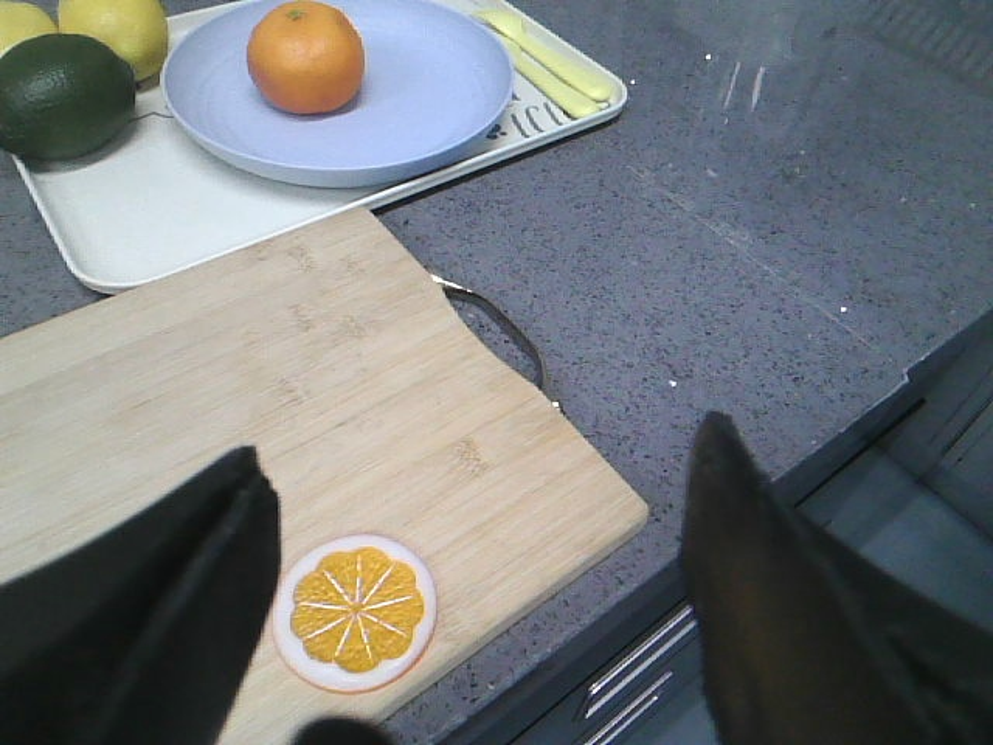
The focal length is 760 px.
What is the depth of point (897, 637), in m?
0.072
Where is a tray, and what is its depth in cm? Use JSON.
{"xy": [135, 213], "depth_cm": 43.8}
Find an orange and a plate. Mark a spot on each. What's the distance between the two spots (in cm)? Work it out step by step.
Orange: pixel (304, 47), depth: about 46.5 cm
Plate: pixel (432, 97), depth: about 53.9 cm
Offset across the image: about 7.1 cm
Depth offset = 53.9 - 46.5 = 7.4 cm
Total distance = sqrt(offset across the image^2 + depth offset^2) = sqrt(7.1^2 + 7.4^2) = 10.3 cm
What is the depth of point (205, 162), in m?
0.475
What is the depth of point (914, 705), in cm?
6.7
